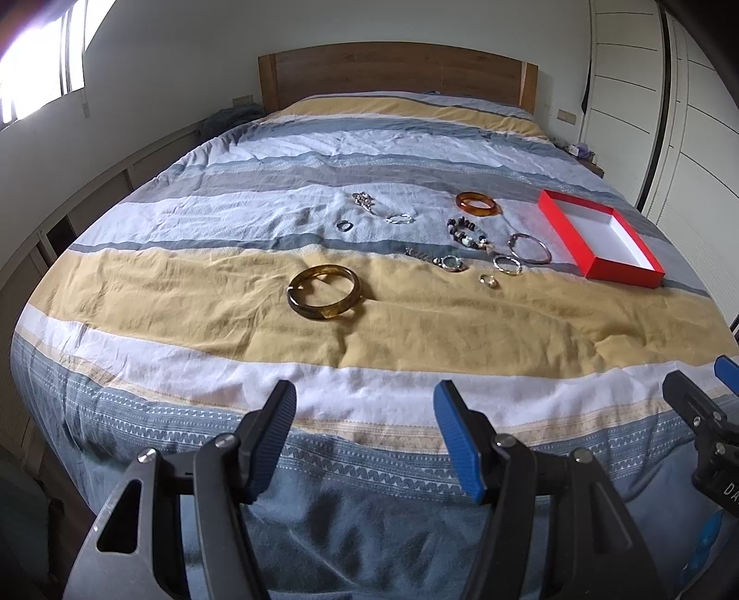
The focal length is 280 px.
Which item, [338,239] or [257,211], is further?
[257,211]

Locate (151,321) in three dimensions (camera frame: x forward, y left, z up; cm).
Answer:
(27.0, 25.7, -1.3)

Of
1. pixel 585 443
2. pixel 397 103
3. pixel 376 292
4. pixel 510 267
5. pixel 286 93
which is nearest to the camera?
pixel 585 443

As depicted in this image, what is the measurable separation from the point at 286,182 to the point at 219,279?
313mm

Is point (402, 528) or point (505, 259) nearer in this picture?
point (402, 528)

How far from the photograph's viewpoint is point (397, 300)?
285 mm

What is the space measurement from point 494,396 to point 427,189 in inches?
15.10

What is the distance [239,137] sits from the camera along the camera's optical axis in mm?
1003

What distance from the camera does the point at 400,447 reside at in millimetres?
181

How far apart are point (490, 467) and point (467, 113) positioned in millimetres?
1623

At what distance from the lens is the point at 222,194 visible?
1.663 ft

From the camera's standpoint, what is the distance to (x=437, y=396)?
0.359 ft

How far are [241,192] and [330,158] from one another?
0.839 ft

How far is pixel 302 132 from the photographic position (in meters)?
0.934

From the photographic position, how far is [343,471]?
0.163 meters

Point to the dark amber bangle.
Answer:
(324, 293)

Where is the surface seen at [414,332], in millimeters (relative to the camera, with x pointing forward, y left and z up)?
(252, -43, -19)

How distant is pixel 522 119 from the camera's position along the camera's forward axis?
114.0cm
